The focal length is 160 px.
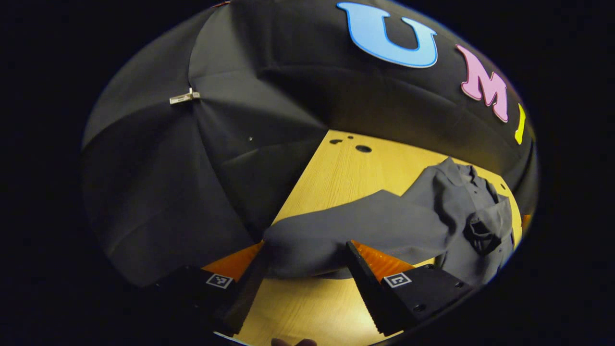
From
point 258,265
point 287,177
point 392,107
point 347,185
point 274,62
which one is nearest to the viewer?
point 258,265

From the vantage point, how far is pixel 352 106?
47.6 centimetres

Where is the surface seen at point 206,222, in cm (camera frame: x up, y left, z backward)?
(-18.1, 34.7, -42.8)

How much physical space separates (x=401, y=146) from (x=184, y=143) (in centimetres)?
75.6

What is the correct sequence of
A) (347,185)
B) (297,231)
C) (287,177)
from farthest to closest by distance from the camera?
(287,177)
(347,185)
(297,231)

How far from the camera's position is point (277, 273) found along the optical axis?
0.15 metres

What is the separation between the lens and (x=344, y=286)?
0.466ft

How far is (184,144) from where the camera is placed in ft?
1.19

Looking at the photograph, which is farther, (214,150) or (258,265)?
(214,150)

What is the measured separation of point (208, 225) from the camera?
429mm

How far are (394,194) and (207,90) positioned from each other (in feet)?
2.03

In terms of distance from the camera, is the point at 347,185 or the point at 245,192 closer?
the point at 347,185

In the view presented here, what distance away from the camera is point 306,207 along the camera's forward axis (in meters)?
0.27

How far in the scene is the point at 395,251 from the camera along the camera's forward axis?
0.17 m

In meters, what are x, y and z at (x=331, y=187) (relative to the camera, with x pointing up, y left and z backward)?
(-0.025, -0.050, -0.314)

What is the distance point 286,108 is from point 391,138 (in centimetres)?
42.5

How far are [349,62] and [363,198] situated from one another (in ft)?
1.45

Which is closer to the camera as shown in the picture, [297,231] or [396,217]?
[297,231]

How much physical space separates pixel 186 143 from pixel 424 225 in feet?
2.15

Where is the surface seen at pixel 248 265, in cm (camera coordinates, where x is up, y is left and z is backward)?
(-7.6, 4.4, -9.2)

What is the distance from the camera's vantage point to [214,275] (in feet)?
0.21

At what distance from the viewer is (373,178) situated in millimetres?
342

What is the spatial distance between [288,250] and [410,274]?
0.488ft
